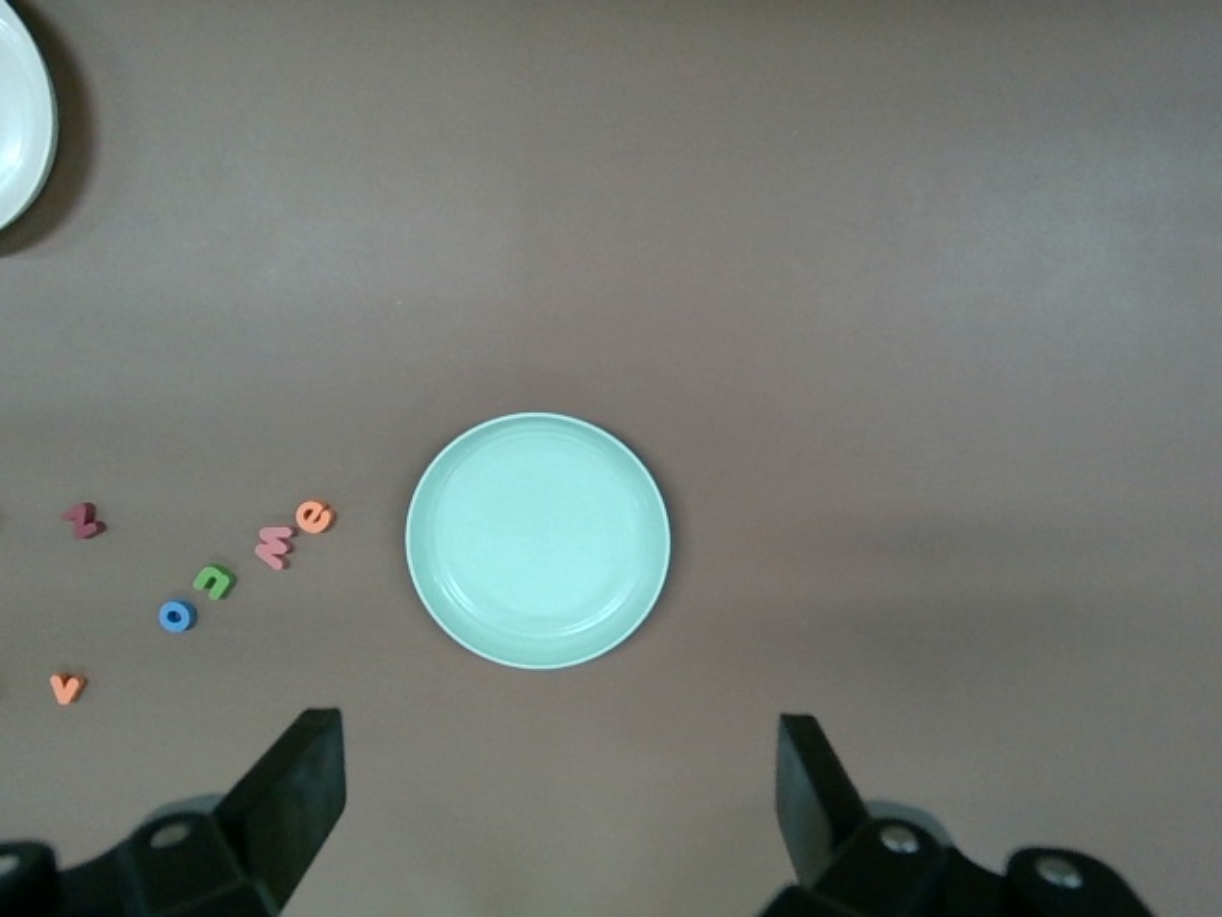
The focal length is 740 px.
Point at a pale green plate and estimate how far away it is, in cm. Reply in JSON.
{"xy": [539, 539], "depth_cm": 57.7}
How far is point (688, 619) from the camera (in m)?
0.59
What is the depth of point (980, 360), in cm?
55.8
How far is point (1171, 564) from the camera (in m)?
0.58
